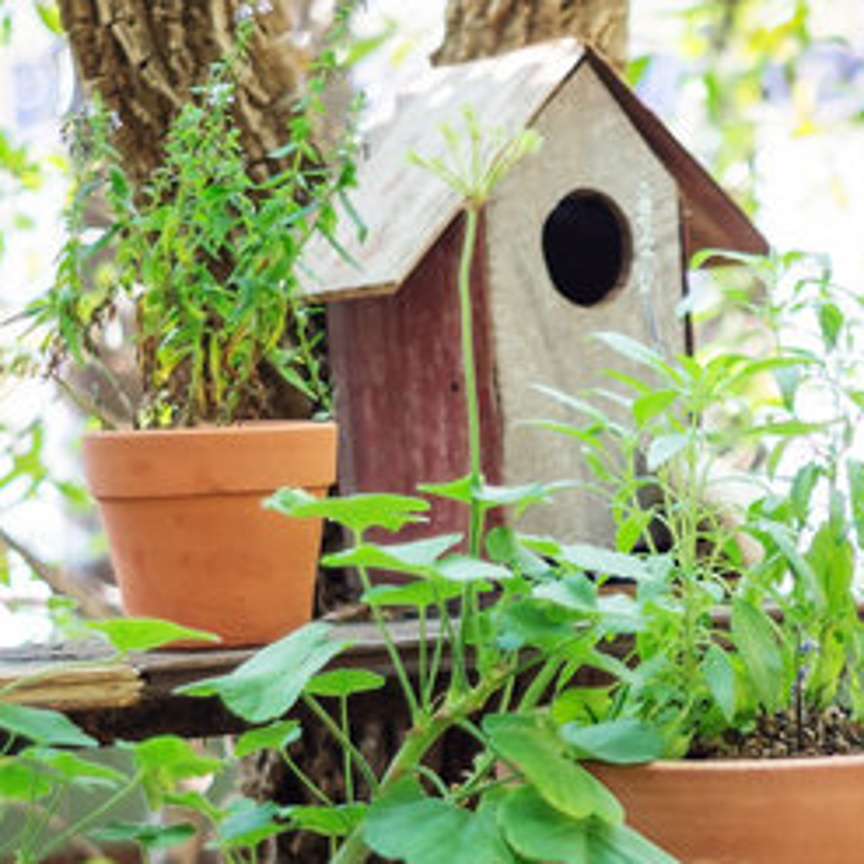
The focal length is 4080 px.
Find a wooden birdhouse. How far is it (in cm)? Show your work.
Position in the image: (522, 274)
Edges: (383, 487), (620, 82)
Apparent span = sqrt((620 - 383)^2 + (487 - 82)^2) = 469 px
Real span: about 21.7 cm
Distance = focal length * real span / apparent span = 4080 * 21.7 / 469 = 188.8 cm
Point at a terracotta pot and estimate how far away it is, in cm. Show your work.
Position in the image: (215, 522)
Edges: (85, 459), (313, 571)
Apparent span = sqrt((313 - 85)^2 + (571 - 459)^2) = 254 px
Real span: about 10.7 cm
Distance = focal length * real span / apparent span = 4080 * 10.7 / 254 = 171.9 cm
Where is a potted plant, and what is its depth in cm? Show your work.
Position in the image: (204, 358)
Edges: (218, 638), (239, 29)
Apparent span = sqrt((239 - 218)^2 + (638 - 29)^2) = 609 px
Real span: about 26.4 cm
Distance = focal length * real span / apparent span = 4080 * 26.4 / 609 = 176.9 cm
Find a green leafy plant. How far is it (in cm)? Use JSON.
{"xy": [418, 806], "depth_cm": 157.1}
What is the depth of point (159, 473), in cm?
172.4
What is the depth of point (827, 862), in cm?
165.4
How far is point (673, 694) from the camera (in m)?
1.693
